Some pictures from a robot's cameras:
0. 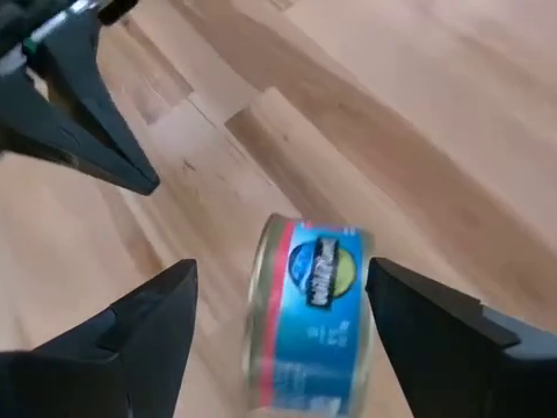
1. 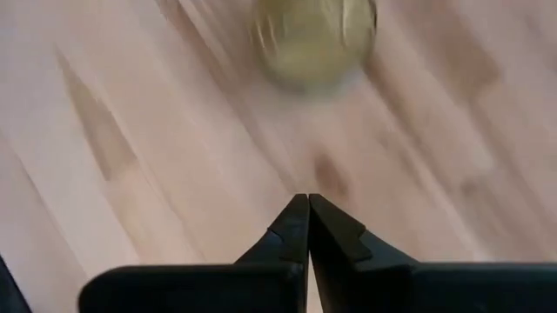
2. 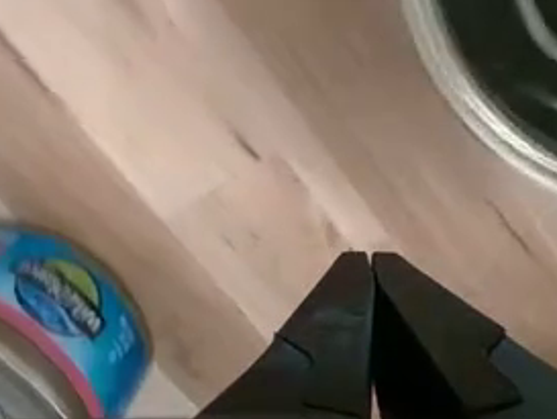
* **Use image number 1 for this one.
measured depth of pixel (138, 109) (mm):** 220
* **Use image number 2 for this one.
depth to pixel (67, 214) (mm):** 200
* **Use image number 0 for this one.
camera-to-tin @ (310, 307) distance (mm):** 131
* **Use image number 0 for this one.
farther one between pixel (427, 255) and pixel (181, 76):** pixel (181, 76)
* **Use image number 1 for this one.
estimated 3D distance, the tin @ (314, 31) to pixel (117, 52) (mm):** 158
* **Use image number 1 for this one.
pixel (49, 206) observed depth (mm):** 219
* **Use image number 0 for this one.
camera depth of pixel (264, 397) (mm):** 137
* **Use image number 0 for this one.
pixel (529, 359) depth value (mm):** 57
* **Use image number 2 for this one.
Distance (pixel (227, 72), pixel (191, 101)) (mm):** 14
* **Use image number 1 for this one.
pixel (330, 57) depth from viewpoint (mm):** 215
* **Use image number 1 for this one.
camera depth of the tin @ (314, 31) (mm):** 216
